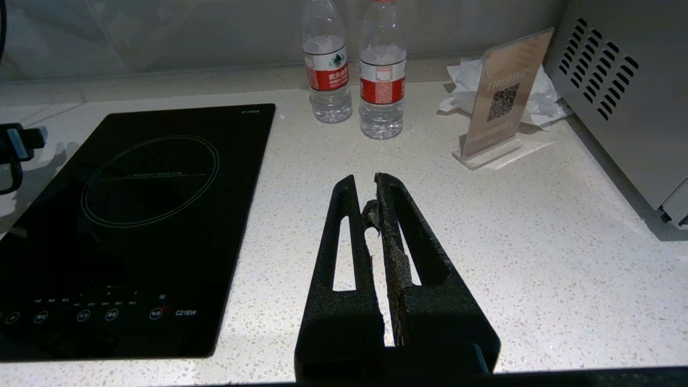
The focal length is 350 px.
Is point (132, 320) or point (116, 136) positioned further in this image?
point (116, 136)

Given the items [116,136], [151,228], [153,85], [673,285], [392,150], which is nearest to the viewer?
[673,285]

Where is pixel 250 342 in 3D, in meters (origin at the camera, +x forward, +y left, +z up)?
(0.329, 0.091, -0.140)

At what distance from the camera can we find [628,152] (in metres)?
0.415

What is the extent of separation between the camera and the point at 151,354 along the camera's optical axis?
32.3 cm

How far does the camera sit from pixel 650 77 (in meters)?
0.380

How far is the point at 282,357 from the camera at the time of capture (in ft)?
1.042

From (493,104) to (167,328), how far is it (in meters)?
0.441

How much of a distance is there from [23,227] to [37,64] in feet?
1.236

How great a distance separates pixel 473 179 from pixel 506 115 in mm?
96

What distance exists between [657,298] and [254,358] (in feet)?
1.279

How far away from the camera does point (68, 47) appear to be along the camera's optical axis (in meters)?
0.613

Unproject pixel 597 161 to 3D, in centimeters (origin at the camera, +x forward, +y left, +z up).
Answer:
(46.5, -34.0, 4.6)

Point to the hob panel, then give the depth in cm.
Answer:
(134,215), 44.6 cm

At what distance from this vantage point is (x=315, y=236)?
0.408 metres

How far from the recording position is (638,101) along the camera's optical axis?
0.396 meters

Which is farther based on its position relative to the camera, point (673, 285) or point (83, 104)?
point (83, 104)

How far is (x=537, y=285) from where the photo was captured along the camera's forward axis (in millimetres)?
350
